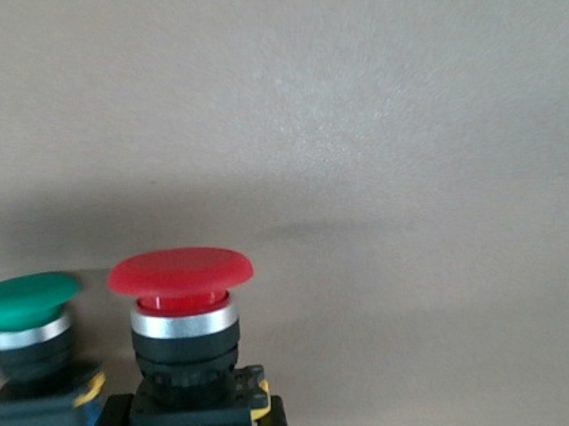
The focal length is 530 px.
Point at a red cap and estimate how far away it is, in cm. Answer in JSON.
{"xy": [185, 282], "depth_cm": 13.9}
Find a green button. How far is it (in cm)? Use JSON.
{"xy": [25, 302], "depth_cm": 18.4}
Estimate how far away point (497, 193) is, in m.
0.202
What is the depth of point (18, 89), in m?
0.196
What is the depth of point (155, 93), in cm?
19.6
